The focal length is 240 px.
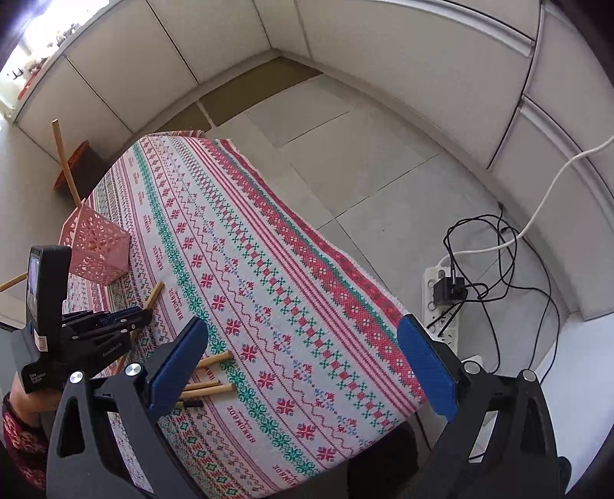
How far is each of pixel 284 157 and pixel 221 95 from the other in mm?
638

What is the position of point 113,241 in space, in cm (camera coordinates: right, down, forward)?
(-26.5, -1.8, 25.3)

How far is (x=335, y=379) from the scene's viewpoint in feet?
0.560

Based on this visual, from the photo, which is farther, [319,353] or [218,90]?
[218,90]

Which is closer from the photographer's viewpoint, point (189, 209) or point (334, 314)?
point (334, 314)

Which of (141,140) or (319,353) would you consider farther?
(141,140)

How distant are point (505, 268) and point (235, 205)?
1.782 ft

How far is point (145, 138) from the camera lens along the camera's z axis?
1.284ft

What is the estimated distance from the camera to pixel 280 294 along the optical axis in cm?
20.7

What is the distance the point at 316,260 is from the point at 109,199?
44.2 cm

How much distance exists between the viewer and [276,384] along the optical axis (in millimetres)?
180

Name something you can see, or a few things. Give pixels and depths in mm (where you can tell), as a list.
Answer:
- power strip (451, 334): 353 mm
- holder (98, 250)

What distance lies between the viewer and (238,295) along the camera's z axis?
0.713 ft

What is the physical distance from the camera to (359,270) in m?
0.223

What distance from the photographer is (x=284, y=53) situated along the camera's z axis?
86.1 cm

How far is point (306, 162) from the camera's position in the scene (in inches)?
23.73

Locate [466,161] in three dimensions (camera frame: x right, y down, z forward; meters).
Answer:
(0.412, -0.235, 0.461)

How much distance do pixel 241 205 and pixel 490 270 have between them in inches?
19.55
